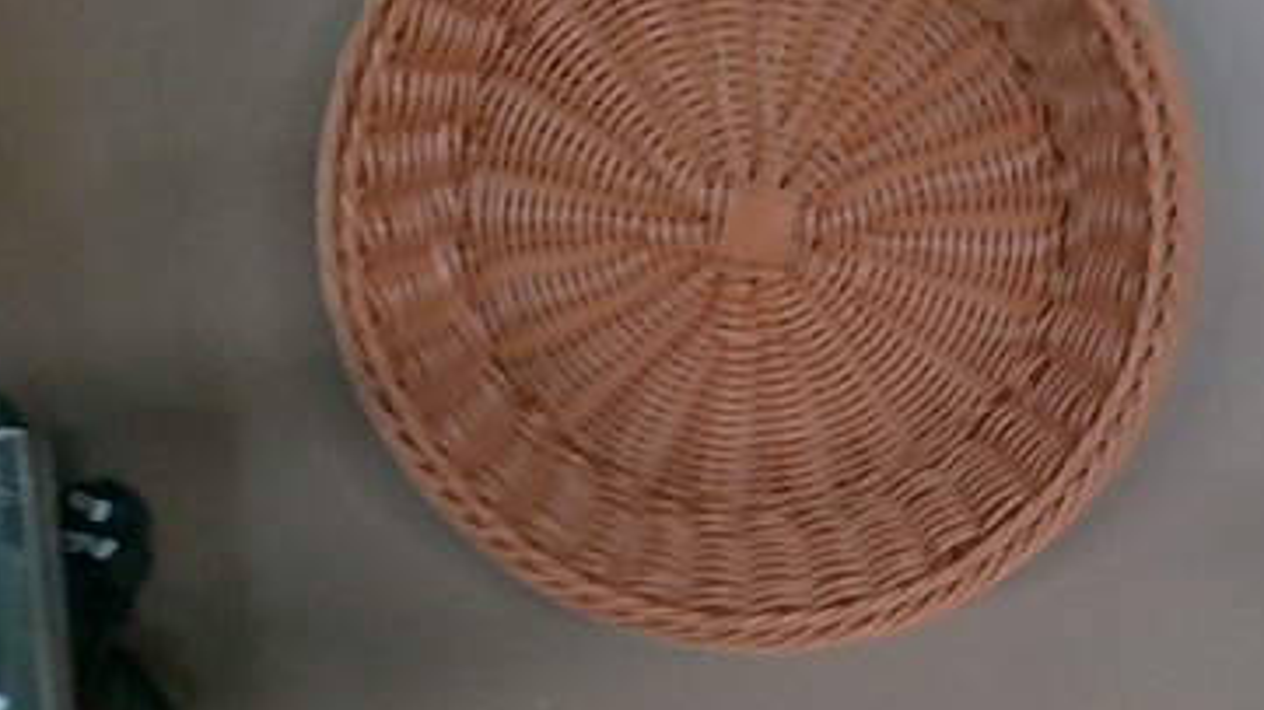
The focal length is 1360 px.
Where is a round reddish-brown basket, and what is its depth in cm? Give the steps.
Position in the image: (761, 215)
Endpoints: (320, 204), (1195, 204)
Size in pixels = 1195 - 320 = 875 px
Actual size ≈ 29.0 cm
Distance from the camera = focal length × actual size / size in pixels = 1360 × 29.0 / 875 = 45.1 cm
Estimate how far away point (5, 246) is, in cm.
50.3
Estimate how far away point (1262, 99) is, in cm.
49.4
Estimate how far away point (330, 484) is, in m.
0.53
